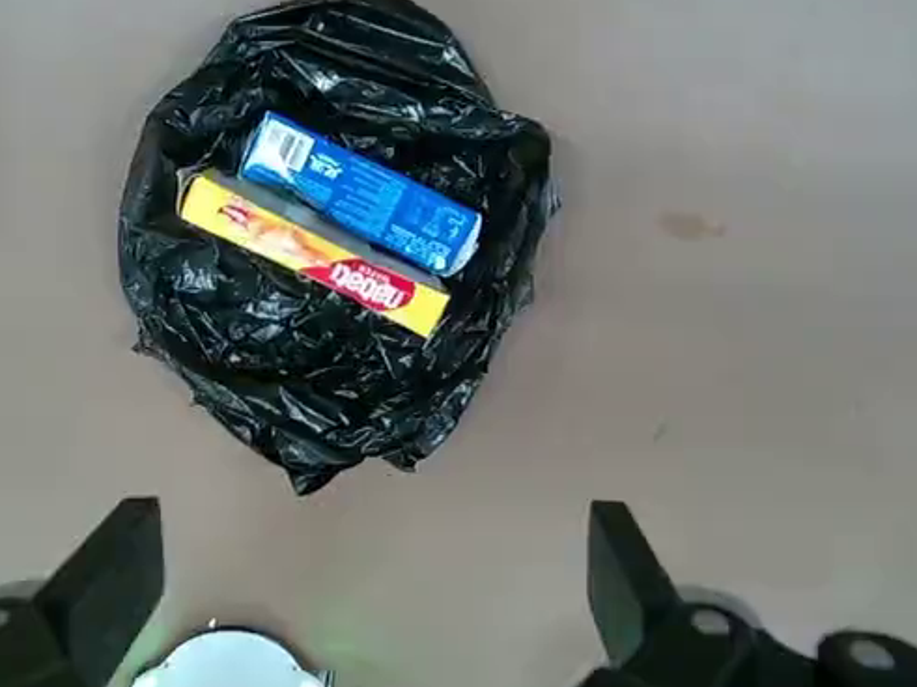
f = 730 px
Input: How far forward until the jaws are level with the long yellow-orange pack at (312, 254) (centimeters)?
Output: 35.6 cm
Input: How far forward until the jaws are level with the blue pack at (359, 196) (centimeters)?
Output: 38.7 cm
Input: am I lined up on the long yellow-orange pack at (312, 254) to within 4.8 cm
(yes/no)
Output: No
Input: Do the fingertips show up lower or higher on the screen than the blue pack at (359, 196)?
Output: Lower
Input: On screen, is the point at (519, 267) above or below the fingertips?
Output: Above
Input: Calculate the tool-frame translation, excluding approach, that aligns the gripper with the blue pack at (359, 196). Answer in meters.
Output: 0.041 m to the left and 0.061 m up
